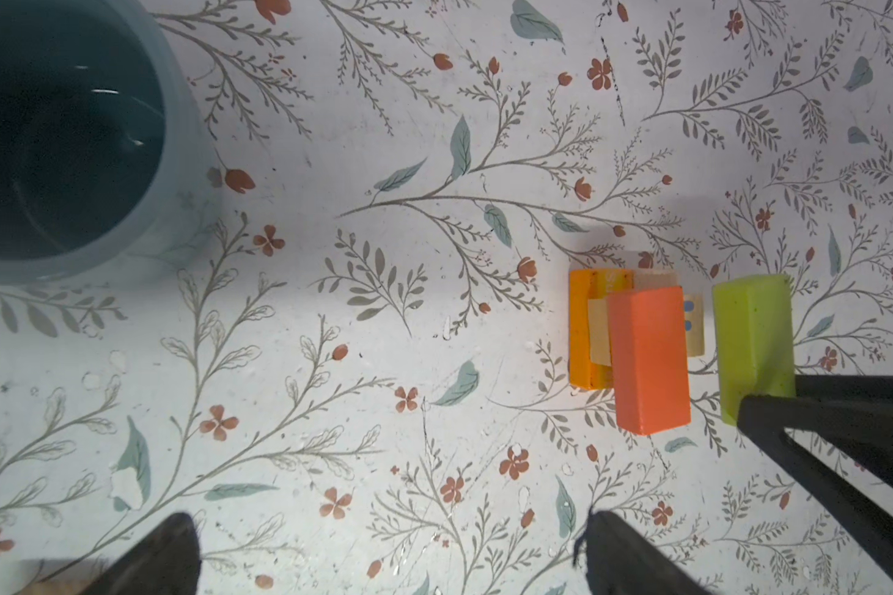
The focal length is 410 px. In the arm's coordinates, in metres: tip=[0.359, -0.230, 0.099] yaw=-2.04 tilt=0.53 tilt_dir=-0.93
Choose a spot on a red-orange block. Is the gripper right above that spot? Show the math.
Red-orange block: at (645, 314)
Spot straight below the gripper: (338, 421)
Error right in the picture ≈ 0.129 m
Error up in the picture ≈ 0.046 m
Picture right, in the arm's axes = (cos(yaw), sin(yaw)) = (cos(-2.04), sin(-2.04)) = (-0.452, -0.892)
Picture up, in the arm's axes = (-sin(yaw), cos(yaw)) = (0.892, -0.452)
Move = error right × picture right + error up × picture up = 0.129 × (-0.452, -0.892) + 0.046 × (0.892, -0.452) = (-0.017, -0.136) m
New position = tip + move = (0.359, -0.230) + (-0.017, -0.136) = (0.342, -0.366) m
Distance to move = √((-0.017)² + (-0.136)²) = 0.137 m
Lined up (within 0.02 m)? 0.137 ≥ 0.02, so no
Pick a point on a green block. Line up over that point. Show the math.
Green block: at (751, 301)
Spot straight below the gripper: (338, 421)
Error right in the picture ≈ 0.167 m
Error up in the picture ≈ 0.051 m
Picture right, in the arm's axes = (cos(yaw), sin(yaw)) = (cos(-2.04), sin(-2.04)) = (-0.452, -0.892)
Picture up, in the arm's axes = (-sin(yaw), cos(yaw)) = (0.892, -0.452)
Move = error right × picture right + error up × picture up = 0.167 × (-0.452, -0.892) + 0.051 × (0.892, -0.452) = (-0.030, -0.172) m
New position = tip + move = (0.359, -0.230) + (-0.030, -0.172) = (0.329, -0.402) m
Distance to move = √((-0.030)² + (-0.172)²) = 0.175 m
Already lined up (within 0.02 m)? 0.175 ≥ 0.02, so no
